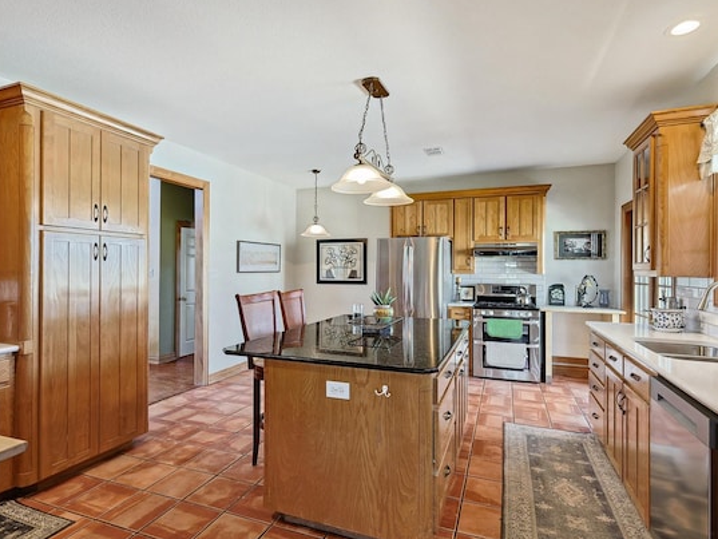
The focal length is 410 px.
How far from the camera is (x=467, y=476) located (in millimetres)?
2606

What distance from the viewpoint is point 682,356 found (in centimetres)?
228

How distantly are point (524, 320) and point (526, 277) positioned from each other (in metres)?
0.78

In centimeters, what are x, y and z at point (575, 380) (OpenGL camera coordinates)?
(253, -130, -492)

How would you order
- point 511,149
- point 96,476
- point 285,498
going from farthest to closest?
1. point 511,149
2. point 96,476
3. point 285,498

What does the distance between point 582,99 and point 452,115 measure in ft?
3.07

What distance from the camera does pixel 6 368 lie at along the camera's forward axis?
219 centimetres

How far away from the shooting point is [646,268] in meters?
2.91

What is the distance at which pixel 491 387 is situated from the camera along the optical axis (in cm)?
459

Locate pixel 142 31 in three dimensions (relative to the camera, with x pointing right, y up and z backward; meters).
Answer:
(-1.15, 1.26, -2.14)

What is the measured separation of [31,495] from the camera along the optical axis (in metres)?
2.28

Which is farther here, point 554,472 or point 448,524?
point 554,472

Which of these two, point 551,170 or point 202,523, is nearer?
point 202,523

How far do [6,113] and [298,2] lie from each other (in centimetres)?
177

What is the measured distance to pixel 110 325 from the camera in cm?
266

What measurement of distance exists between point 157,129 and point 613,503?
4.34 metres

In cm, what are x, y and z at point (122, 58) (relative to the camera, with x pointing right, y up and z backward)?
(-142, 126, -241)

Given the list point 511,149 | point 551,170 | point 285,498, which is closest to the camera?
point 285,498

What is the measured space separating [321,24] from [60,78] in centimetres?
184

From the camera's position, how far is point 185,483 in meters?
2.44

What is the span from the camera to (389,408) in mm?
1842

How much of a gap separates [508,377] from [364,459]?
343 centimetres

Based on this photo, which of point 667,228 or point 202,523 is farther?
point 667,228
